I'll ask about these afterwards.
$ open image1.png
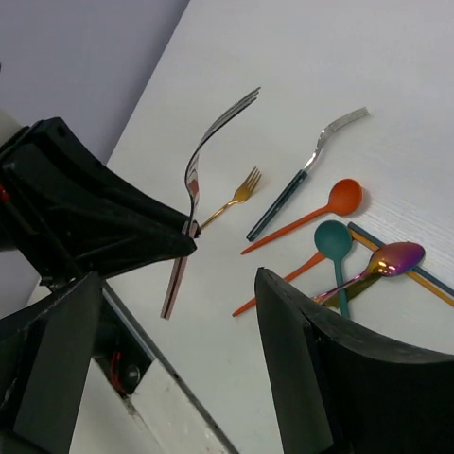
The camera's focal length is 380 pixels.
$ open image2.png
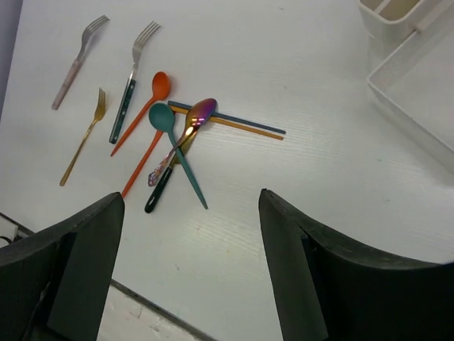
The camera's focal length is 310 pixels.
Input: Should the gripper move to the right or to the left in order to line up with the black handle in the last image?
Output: Left
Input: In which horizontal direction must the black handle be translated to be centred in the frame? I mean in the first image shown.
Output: Left
